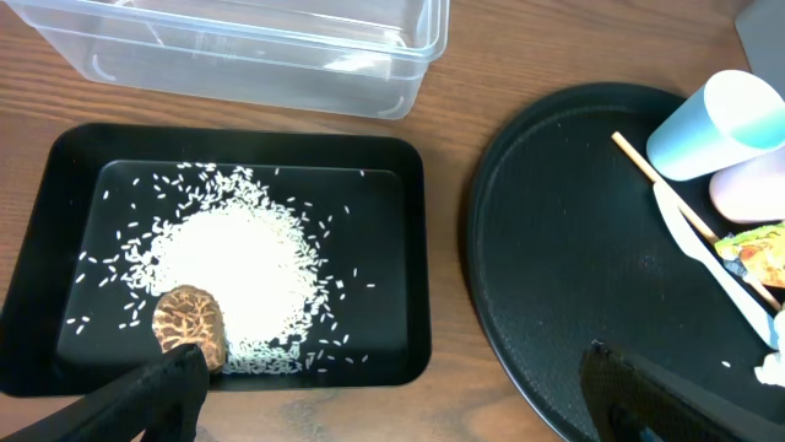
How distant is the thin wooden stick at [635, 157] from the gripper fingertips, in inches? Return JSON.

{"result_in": 15.2}

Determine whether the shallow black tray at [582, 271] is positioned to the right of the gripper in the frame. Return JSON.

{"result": true}

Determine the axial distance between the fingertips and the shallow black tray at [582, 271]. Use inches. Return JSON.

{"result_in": 8.7}

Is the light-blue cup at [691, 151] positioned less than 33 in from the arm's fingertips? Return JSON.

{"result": true}

